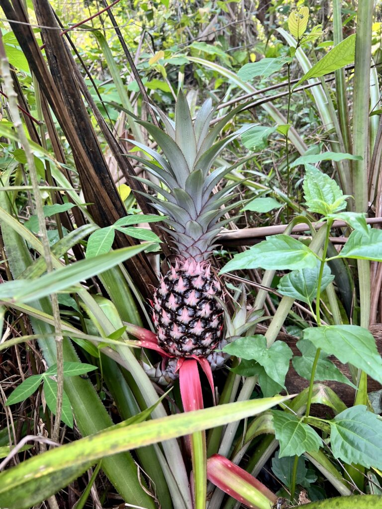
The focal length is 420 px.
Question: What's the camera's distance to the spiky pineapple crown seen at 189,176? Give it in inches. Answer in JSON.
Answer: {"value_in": 18.0}

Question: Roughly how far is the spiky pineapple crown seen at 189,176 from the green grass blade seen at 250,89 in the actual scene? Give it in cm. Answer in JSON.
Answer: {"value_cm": 36.4}

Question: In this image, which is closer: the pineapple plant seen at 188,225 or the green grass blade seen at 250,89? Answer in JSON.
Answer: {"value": "pineapple plant"}

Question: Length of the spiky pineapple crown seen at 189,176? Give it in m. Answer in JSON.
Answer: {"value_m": 0.197}

